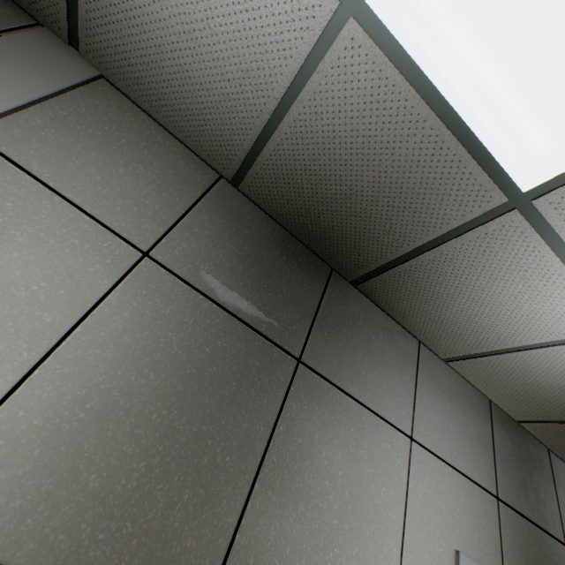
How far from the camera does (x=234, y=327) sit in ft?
4.52

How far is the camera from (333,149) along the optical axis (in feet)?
4.31

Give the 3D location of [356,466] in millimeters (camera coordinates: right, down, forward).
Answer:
(380, 949, 1456)

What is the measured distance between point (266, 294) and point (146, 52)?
127 cm

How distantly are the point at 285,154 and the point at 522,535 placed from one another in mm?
2962

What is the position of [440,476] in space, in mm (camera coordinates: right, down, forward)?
(976, 1200, 1749)

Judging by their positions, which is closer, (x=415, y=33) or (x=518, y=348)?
(x=415, y=33)

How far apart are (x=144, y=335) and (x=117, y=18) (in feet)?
4.55

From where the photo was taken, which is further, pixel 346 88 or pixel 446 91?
pixel 346 88

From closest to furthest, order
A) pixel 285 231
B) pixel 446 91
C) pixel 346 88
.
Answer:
pixel 446 91, pixel 346 88, pixel 285 231

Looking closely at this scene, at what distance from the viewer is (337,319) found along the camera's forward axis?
69.8 inches

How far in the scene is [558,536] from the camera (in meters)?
2.19

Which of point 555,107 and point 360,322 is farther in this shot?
point 360,322

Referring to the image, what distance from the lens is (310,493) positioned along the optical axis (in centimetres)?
128

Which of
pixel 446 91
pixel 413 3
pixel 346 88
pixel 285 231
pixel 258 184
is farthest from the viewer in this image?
pixel 285 231

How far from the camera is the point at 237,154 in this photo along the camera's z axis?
1521 mm

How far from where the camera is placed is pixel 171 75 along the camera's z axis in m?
1.34

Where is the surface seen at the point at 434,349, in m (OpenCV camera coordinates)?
(1.14, 0.50, 2.12)

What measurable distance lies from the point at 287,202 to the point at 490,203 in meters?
0.97

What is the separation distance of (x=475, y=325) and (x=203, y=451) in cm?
173

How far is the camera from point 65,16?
1318 millimetres

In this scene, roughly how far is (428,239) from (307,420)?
1113 mm

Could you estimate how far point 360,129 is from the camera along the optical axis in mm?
1209
